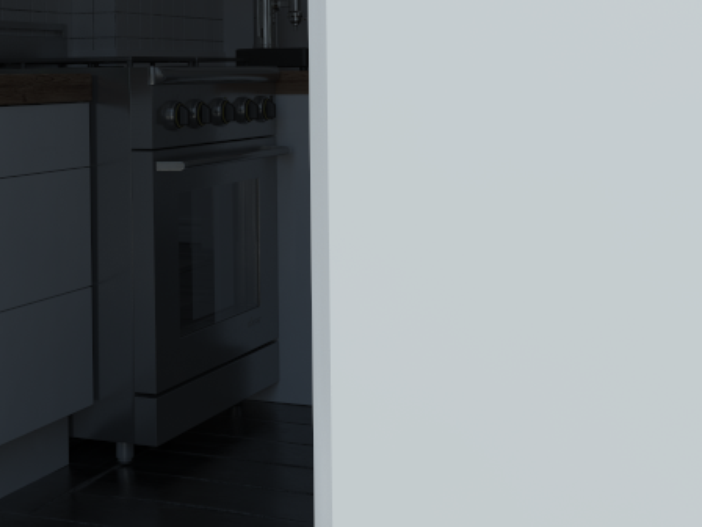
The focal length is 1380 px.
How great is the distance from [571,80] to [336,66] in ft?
0.25

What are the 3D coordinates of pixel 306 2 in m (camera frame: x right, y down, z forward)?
(-0.14, -0.84, 4.39)

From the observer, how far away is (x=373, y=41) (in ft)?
1.44

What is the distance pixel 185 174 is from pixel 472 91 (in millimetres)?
2742

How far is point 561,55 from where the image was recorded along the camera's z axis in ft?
1.38

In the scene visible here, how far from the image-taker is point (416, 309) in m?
0.45

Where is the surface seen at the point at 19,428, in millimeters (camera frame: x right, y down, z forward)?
(-674, 335, 2815)

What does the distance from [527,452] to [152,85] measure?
2.61 meters

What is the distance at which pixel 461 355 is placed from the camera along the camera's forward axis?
17.5 inches

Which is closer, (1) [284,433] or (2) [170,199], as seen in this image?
(2) [170,199]

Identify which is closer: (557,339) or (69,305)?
(557,339)

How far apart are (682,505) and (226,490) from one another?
2.59 m

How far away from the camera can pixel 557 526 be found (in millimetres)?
441

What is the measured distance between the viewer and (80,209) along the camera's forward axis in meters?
2.99

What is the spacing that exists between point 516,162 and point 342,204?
0.19 feet

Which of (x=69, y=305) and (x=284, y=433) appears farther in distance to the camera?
(x=284, y=433)

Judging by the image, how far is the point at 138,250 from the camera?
3023 millimetres

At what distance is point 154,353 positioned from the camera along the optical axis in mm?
3041

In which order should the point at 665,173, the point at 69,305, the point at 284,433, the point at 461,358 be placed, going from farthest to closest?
1. the point at 284,433
2. the point at 69,305
3. the point at 461,358
4. the point at 665,173

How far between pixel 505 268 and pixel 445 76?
62mm

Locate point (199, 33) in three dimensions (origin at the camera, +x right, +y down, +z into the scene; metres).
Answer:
(-0.48, -0.73, 4.33)

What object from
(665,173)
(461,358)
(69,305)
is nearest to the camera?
(665,173)

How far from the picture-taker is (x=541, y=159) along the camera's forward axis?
427mm
